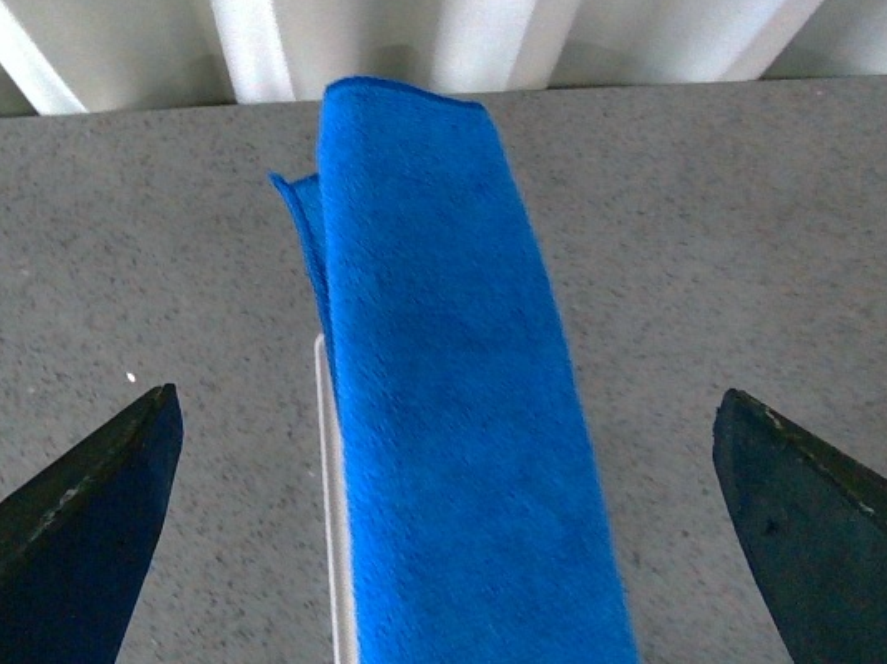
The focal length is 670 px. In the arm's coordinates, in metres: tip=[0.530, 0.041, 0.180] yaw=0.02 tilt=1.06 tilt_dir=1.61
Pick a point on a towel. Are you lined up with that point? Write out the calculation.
Towel: pixel (484, 556)
Going straight down, the gripper lands at: (415, 538)
Offset right in the picture ≈ 0.021 m
Offset up in the picture ≈ -0.004 m
Picture right, in the arm's axes = (cos(yaw), sin(yaw)) = (cos(0.02), sin(0.02)) = (1.000, 0.020)
Picture up, in the arm's axes = (-sin(yaw), cos(yaw)) = (-0.020, 1.000)
Move = offset right × picture right + offset up × picture up = 0.021 × (1.000, 0.020) + (-0.004) × (-0.020, 1.000) = (0.021, -0.004) m
Goal = tip + move = (0.530, 0.041) + (0.021, -0.004) = (0.551, 0.037) m
Length of the move = √(0.021² + (-0.004)²) = 0.021 m
Lined up (within 0.02 m)? 0.021 ≥ 0.02, so no
